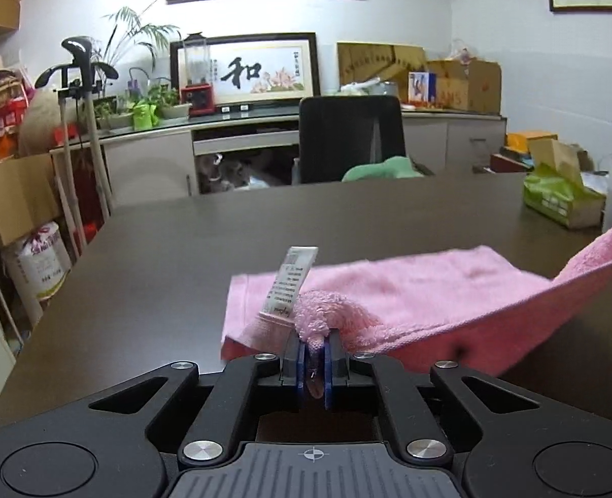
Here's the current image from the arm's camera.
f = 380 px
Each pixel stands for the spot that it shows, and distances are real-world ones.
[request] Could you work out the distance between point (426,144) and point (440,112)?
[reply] 7.7 inches
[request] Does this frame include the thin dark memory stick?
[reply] No
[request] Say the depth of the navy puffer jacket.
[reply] Not visible
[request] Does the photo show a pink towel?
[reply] Yes
